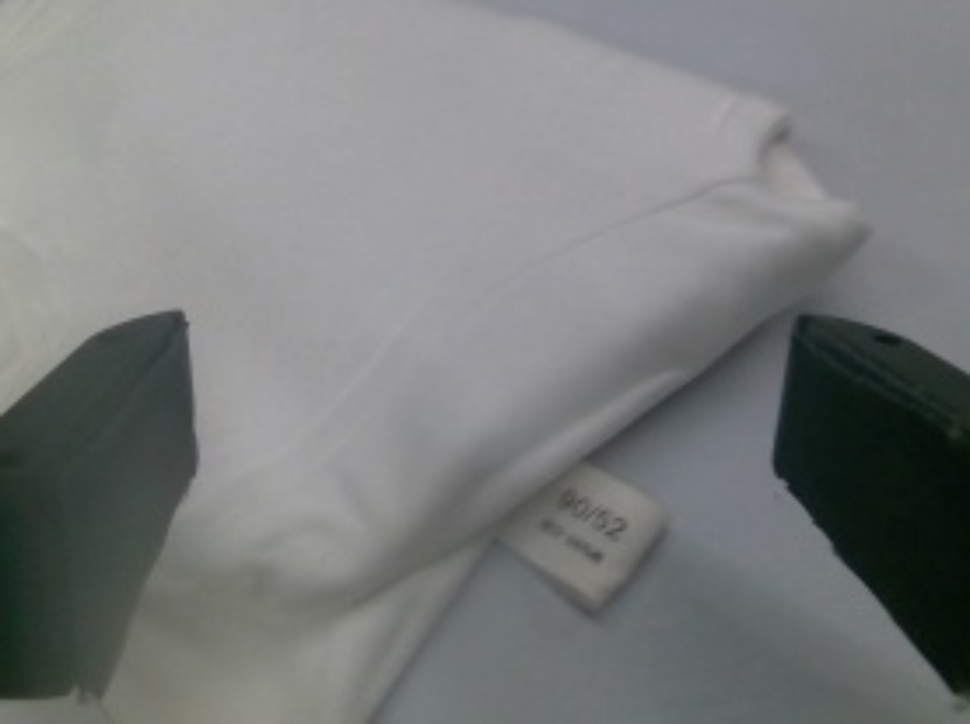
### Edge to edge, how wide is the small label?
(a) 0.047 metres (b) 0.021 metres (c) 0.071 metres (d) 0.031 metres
(b)

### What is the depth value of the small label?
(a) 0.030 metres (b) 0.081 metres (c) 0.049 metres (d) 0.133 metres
(d)

